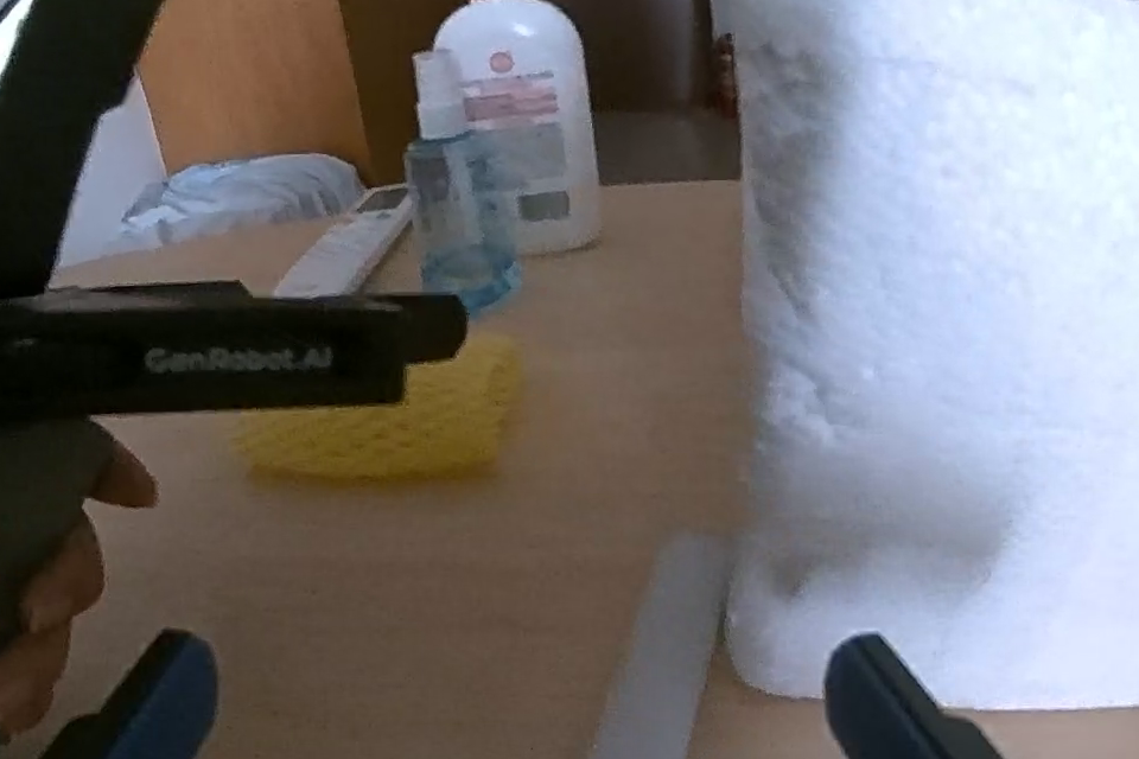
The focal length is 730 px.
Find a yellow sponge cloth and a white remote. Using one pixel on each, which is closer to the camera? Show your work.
Yellow sponge cloth: pixel (449, 426), depth ~ 25.1 cm
White remote: pixel (343, 260), depth ~ 39.2 cm
Compare the depths: 25.1 < 39.2
Closer: yellow sponge cloth
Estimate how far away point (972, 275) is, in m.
0.089
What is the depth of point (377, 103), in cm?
163.3
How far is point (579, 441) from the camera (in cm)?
26.2
